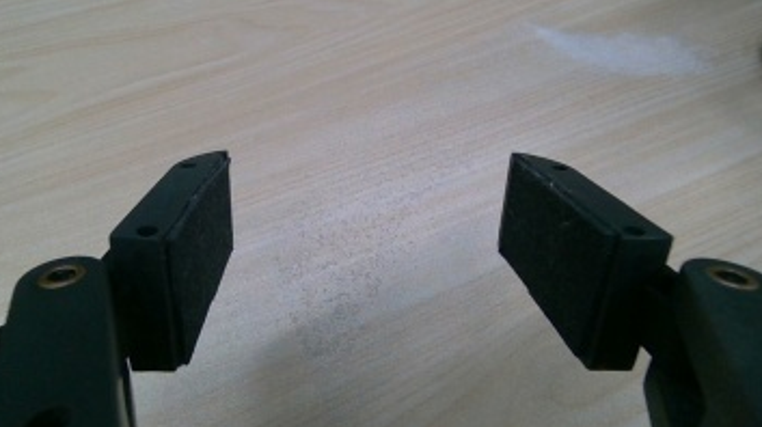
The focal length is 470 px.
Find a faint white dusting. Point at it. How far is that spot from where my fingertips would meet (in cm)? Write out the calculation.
Where the fingertips would meet: at (380, 196), depth ≈ 11.2 cm
Faint white dusting: at (627, 52), depth ≈ 18.9 cm
Ahead = object depth - fingertip depth = 18.9 - 11.2 = 7.7 cm
Right of the fingertips ≈ 10.7 cm
Down from the fingertips ≈ -5.7 cm
Total distance = √(ahead² + right² + down²) = √(7.7² + 10.7² + (-5.7)²) = 14.4 cm
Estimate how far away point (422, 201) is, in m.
0.149
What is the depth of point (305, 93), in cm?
18.0
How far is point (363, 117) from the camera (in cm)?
17.1
